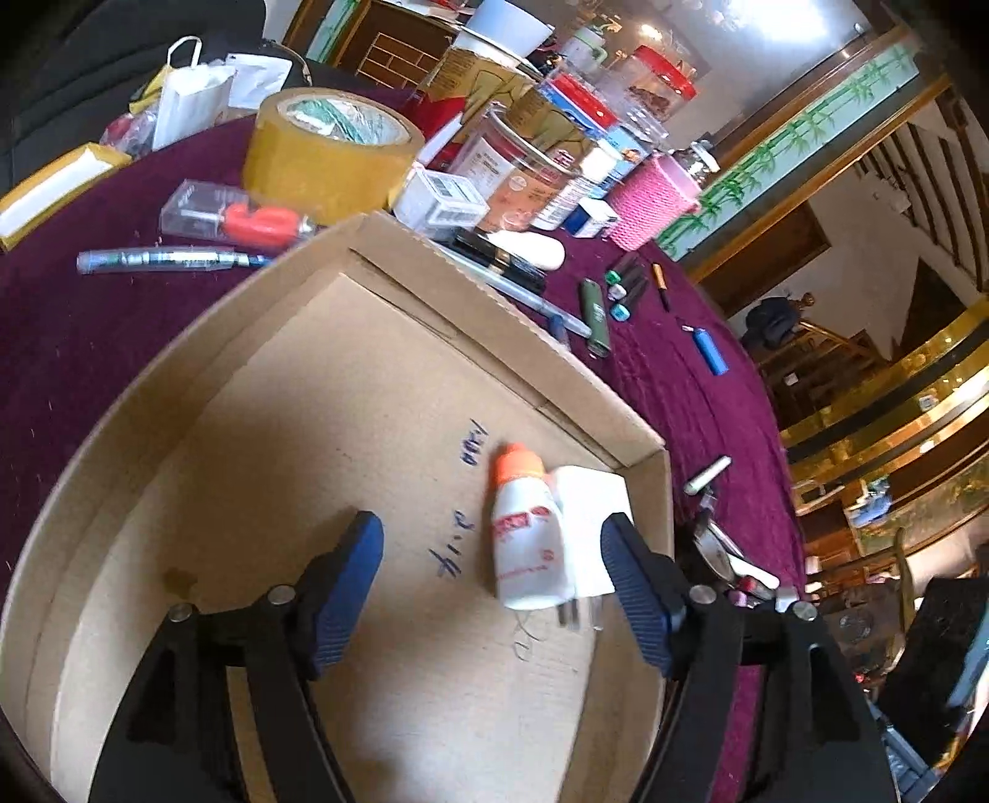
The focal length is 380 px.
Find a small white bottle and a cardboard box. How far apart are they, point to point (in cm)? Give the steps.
Small white bottle: at (530, 561), depth ≈ 12.7 cm
Cardboard box: at (334, 388), depth ≈ 13.9 cm
Difference across the image ≈ 9.7 cm
Depth difference = 13.9 - 12.7 = 1.2 cm
Distance = √(difference across the image² + depth difference²) = √(9.7² + 1.2²) = 9.8 cm
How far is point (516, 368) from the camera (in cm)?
18.4
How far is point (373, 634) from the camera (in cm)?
10.5
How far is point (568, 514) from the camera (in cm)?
14.7
